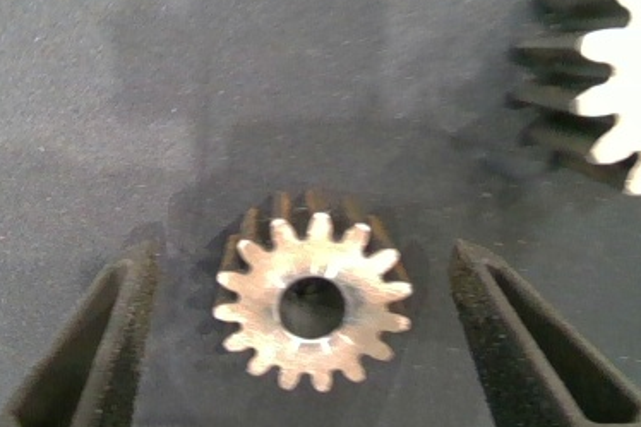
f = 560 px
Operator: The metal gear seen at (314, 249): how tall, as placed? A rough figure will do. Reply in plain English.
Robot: It's 3cm tall.
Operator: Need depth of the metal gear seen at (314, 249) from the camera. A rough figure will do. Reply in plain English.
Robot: Its depth is about 11cm.
